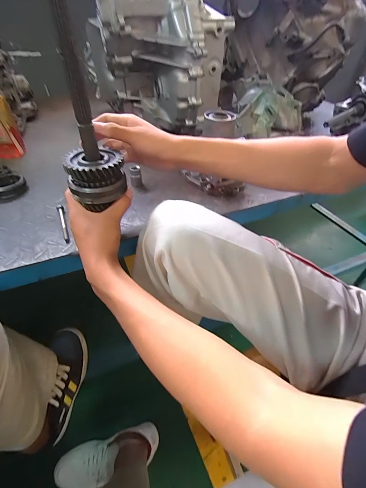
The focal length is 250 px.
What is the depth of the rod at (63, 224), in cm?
43.7
